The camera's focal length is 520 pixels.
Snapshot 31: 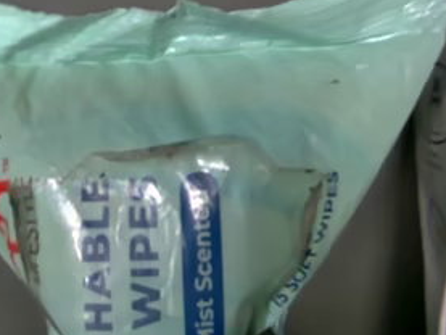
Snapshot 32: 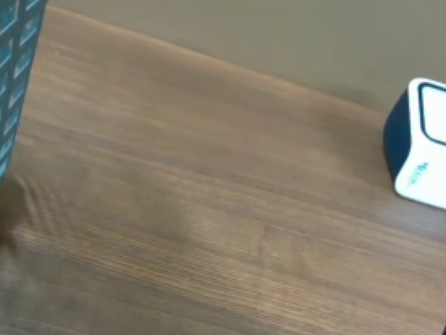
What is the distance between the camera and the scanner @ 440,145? 559mm
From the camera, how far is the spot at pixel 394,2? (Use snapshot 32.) 631mm
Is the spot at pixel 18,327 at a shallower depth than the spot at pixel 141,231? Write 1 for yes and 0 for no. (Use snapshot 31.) 0
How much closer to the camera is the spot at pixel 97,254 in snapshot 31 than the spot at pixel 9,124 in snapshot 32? 256mm
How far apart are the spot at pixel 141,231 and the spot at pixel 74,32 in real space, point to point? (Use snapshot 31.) 44mm
